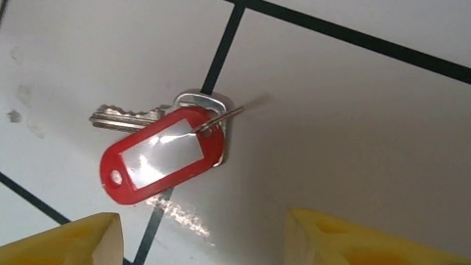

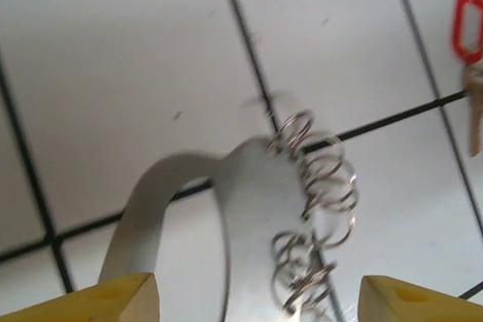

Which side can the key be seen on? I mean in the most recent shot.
Right
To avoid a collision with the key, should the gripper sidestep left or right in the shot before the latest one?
Right
